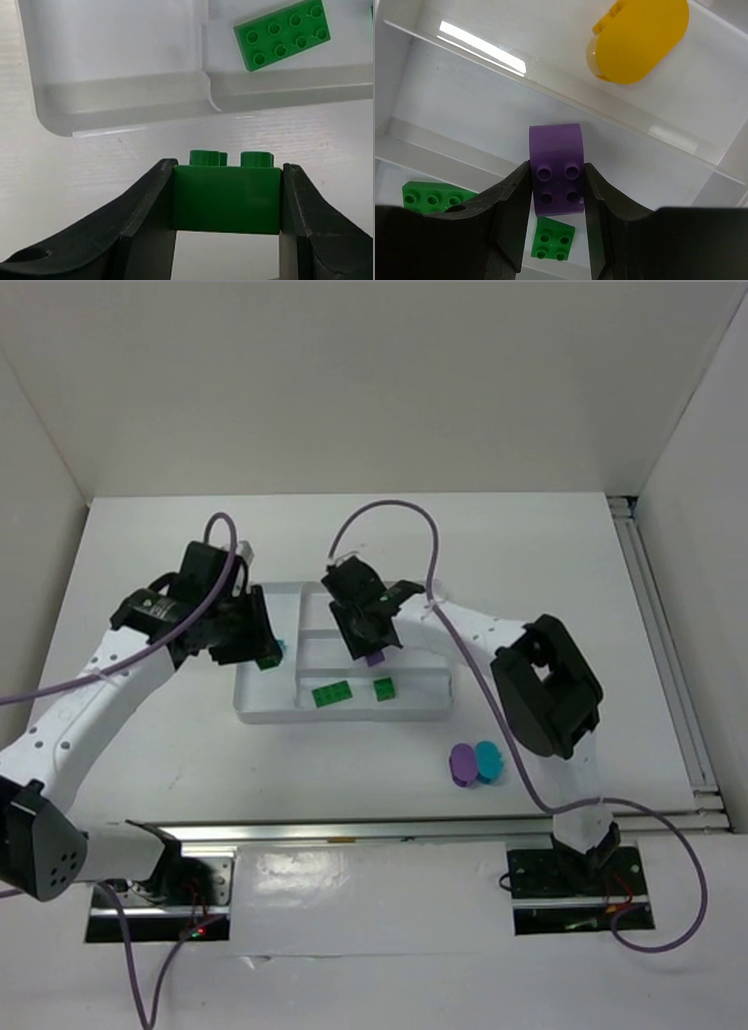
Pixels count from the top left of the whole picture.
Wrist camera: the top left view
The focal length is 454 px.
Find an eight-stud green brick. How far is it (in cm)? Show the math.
Location: (284, 33)
Edge pixels: (240, 50), (325, 17)
Apparent span = √((325 - 240)² + (50 - 17)²) = 91 px
True span ≈ 6.5 cm
Distance = focal length × true span / apparent span = 454 × 6.5 / 91 = 32.4 cm
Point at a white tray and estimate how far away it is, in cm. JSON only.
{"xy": [120, 104], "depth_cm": 30.3}
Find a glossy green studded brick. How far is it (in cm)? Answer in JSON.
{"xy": [226, 203], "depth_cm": 13.1}
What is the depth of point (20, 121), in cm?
29.0
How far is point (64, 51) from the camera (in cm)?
28.3
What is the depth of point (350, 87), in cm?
34.9
